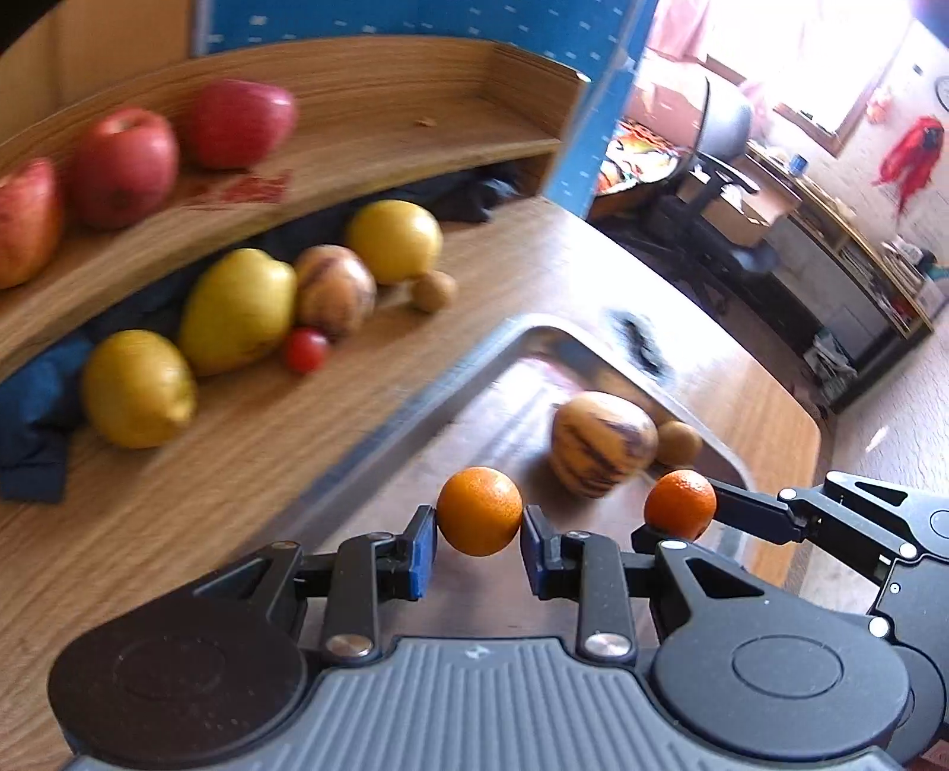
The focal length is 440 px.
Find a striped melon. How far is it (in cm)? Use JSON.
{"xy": [602, 442], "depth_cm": 19.0}
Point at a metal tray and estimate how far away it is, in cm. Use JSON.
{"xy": [475, 380], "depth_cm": 23.7}
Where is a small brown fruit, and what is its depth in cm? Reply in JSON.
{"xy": [680, 442], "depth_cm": 23.6}
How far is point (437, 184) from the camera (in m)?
0.304
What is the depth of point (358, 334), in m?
0.247
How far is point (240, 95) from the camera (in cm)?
16.6
